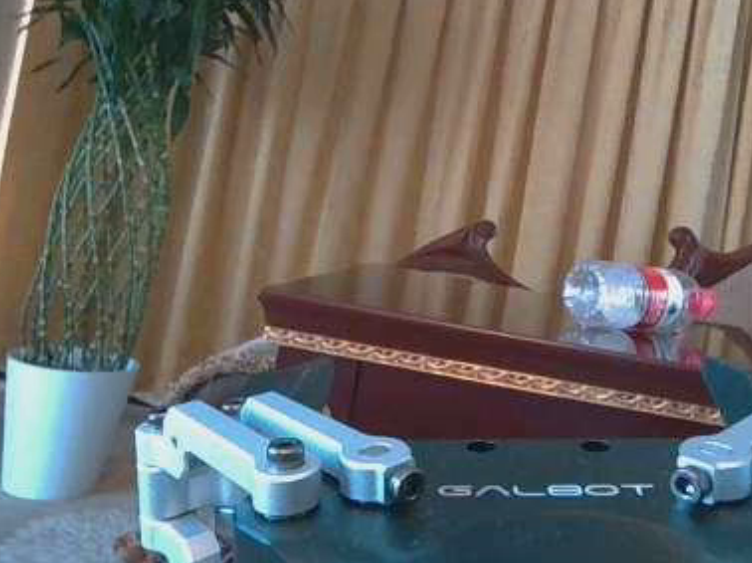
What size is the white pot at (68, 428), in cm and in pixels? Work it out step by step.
Actual size ≈ 33.9 cm
Opposite edges: (65, 498), (71, 371)
Size in pixels = √((71 − 65)² + (498 − 371)²) = 127 px
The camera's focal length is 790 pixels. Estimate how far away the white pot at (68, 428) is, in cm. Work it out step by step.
Depth = focal length × actual size / size in pixels = 790 × 33.9 / 127 = 210.9 cm
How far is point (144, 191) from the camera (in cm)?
213.6
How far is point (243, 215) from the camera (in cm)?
276.1
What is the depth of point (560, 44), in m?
2.763
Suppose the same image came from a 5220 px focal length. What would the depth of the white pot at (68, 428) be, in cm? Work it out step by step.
Depth = focal length × actual size / size in pixels = 5220 × 33.9 / 127 = 1393.4 cm
